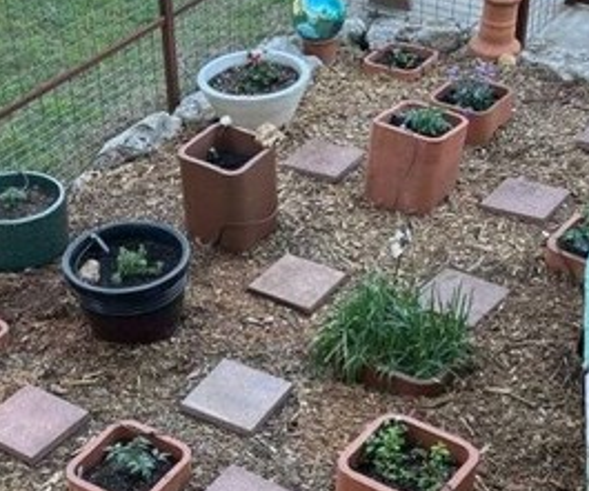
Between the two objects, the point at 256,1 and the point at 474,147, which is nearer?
the point at 474,147

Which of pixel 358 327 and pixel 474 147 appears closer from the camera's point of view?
pixel 358 327

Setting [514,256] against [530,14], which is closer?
[514,256]

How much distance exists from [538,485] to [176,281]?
149 centimetres

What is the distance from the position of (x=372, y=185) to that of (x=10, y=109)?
5.42ft

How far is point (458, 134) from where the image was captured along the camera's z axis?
5.17 m

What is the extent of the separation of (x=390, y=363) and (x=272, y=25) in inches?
132

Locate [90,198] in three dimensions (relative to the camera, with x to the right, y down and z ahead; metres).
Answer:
(-0.96, -0.22, 5.35)

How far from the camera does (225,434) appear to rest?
4067 millimetres

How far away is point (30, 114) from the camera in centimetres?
626

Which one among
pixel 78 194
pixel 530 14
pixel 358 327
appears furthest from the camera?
pixel 530 14

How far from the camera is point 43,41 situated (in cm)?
705

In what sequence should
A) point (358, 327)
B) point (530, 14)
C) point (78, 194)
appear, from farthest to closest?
point (530, 14) → point (78, 194) → point (358, 327)

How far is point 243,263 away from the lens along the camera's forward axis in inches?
194

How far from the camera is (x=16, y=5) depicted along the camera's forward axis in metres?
7.43

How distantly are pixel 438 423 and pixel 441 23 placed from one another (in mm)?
3285

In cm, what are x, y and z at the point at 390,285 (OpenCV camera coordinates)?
(36, 16, 453)

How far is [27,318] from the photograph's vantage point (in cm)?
458

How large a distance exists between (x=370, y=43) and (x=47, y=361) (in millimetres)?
3048

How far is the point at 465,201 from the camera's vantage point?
5.33 m

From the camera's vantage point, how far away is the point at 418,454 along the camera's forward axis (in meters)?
3.45

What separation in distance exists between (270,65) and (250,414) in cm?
221

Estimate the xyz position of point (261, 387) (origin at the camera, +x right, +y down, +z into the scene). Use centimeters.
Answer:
(-12, 53, 424)
